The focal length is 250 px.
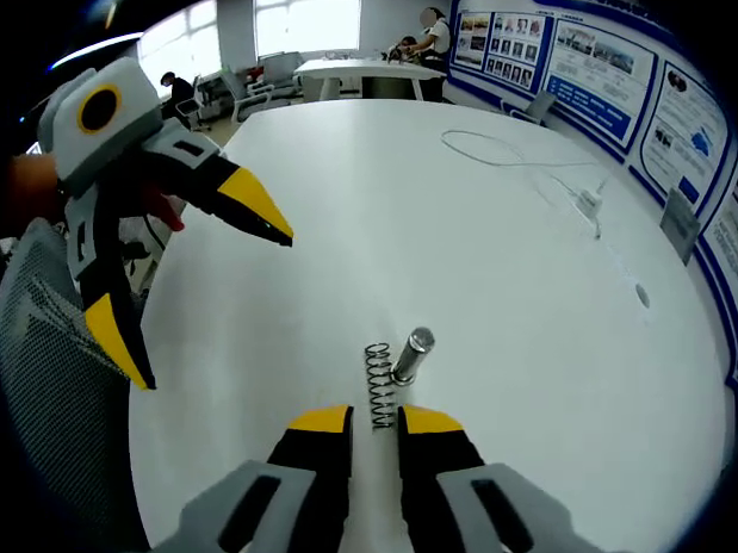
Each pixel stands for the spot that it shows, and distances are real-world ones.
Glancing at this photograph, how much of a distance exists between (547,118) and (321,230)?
2.781m

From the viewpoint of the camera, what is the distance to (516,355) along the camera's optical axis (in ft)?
0.505

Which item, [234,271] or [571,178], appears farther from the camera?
[571,178]

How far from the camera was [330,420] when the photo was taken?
0.294 feet

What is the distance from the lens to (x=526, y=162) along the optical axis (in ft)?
1.218

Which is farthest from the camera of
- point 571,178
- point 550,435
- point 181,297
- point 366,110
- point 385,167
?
point 366,110

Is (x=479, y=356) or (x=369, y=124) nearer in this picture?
(x=479, y=356)

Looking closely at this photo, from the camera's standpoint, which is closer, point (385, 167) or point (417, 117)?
point (385, 167)

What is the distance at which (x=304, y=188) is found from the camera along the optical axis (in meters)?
0.270

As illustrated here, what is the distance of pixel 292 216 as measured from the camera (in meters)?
0.239

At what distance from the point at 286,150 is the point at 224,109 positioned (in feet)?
14.689

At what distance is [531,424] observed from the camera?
0.122 meters

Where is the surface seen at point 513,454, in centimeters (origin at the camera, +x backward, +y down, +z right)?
(-11.0, 11.3, 9.2)

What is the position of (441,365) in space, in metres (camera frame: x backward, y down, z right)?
(-0.151, 0.057, 0.047)

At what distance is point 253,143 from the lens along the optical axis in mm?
372

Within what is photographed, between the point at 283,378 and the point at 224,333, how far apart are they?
0.194 ft

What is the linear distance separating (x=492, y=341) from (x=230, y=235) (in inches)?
9.91

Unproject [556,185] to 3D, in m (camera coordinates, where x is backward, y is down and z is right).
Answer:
(-0.331, -0.166, 0.326)

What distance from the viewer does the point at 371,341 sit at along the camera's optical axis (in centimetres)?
16.2

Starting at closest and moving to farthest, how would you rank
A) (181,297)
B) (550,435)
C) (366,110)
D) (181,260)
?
(550,435) < (181,297) < (181,260) < (366,110)

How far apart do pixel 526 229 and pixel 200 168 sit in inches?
11.80

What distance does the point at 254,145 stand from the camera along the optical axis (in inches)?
14.32

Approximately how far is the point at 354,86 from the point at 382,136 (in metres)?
4.277
